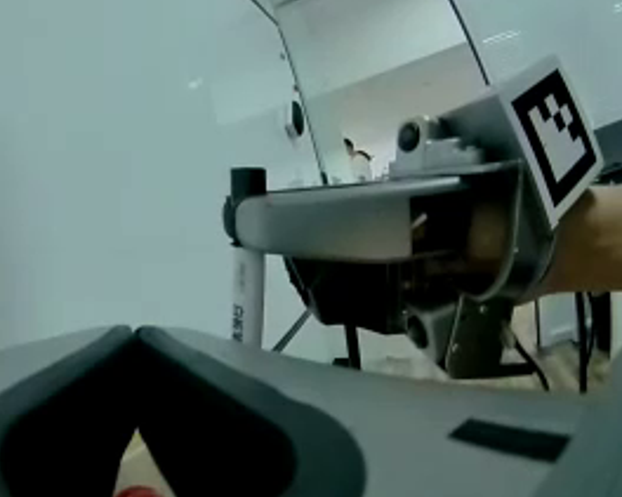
**In this picture, how far from the camera is point column 446, row 347? [centimetres]**
Maybe 17.8 cm.

**Check whether the distance from the camera to point column 48, row 20 is below 10 cm. Yes or no?**
no

**What's the length of the vector from point column 81, row 182 to point column 85, row 260? [centimetres]**
Around 7.0 cm, point to point.

**I want the one farther from the camera, point column 85, row 260 or point column 347, row 203.**
Point column 85, row 260 lies farther out.

**Is it more than 10 cm from the camera to point column 8, row 102? Yes or no?**
yes

**What's the distance to point column 302, row 10 from the camera position? [centimetres]**
201.3 cm, roughly.

**Tell me how far into the scene point column 81, row 182 sits, measured from the camera. [centimetres]**
Looks like 25.8 cm.

**Taking depth into account, what's the distance between point column 48, row 20 and point column 347, row 203? [centimetres]**
Around 31.5 cm.

